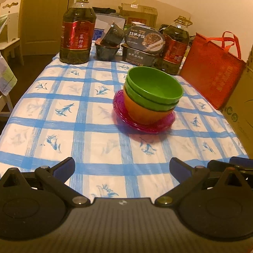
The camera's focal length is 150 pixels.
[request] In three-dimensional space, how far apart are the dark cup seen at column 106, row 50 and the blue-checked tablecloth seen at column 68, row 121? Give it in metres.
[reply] About 0.468 m
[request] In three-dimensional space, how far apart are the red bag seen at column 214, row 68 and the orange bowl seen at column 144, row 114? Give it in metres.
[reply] About 0.527 m
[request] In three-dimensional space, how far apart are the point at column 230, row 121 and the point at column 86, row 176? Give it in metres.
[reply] About 0.660 m
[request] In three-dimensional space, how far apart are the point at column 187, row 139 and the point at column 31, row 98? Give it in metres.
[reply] About 0.515 m
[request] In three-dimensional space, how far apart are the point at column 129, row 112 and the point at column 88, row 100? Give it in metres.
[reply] About 0.151 m
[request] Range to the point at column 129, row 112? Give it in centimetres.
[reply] About 37.3 cm
